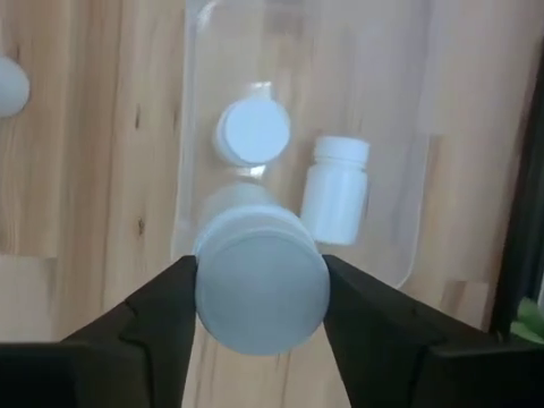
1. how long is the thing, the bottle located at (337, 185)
69 mm.
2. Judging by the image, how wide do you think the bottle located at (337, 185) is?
42 mm.
